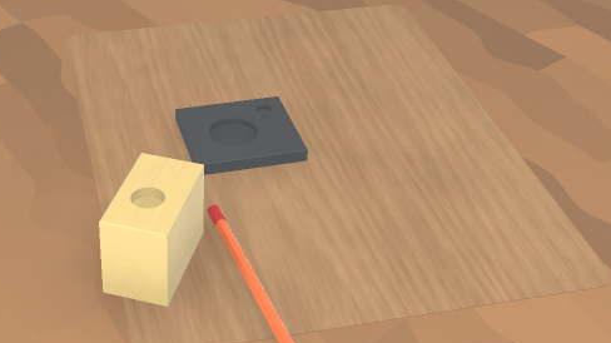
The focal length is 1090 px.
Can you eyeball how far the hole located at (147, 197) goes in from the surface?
roughly 6 millimeters
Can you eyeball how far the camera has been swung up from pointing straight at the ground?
roughly 54°
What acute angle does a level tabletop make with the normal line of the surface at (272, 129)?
roughly 90°
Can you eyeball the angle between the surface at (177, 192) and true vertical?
roughly 90°
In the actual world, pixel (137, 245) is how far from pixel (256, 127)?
roughly 167 millimeters
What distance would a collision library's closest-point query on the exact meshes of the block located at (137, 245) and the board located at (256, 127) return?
roughly 50 millimeters
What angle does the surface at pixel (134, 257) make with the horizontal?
roughly 90°
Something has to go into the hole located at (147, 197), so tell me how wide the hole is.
roughly 18 millimeters
